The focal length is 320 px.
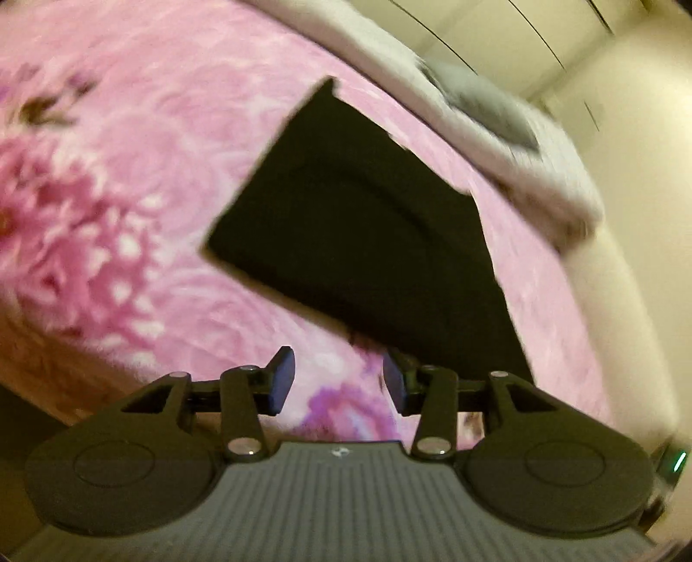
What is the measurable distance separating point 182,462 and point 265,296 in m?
0.169

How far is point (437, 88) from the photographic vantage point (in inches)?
31.52

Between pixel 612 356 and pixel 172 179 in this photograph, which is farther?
pixel 612 356

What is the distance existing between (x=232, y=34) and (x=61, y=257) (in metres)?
0.524

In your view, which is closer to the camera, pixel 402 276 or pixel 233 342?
pixel 233 342

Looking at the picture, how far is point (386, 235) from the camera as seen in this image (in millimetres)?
320

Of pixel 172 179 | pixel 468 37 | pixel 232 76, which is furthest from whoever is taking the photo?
pixel 468 37

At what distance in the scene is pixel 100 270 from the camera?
5.94 inches

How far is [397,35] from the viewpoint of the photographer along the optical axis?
161.7 centimetres

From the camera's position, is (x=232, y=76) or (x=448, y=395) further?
(x=232, y=76)

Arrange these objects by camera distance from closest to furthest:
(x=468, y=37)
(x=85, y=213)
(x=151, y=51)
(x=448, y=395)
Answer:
1. (x=448, y=395)
2. (x=85, y=213)
3. (x=151, y=51)
4. (x=468, y=37)

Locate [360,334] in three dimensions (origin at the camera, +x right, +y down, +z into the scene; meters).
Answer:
(0.016, 0.039, 0.256)

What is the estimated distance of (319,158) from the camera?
0.327 metres

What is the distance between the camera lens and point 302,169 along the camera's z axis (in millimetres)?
300

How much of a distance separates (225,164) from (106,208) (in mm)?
118

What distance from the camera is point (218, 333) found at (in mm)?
186

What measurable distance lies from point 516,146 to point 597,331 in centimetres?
70.3

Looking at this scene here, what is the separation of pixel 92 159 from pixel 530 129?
113.3 centimetres

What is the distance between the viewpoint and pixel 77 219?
14.9cm

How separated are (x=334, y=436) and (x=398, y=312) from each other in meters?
0.122

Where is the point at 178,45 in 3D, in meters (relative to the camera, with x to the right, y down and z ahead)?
(-0.225, -0.335, 0.320)

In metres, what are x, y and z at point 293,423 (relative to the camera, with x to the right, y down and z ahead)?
(-0.029, 0.086, 0.188)

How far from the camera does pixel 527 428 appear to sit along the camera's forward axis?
0.203 feet
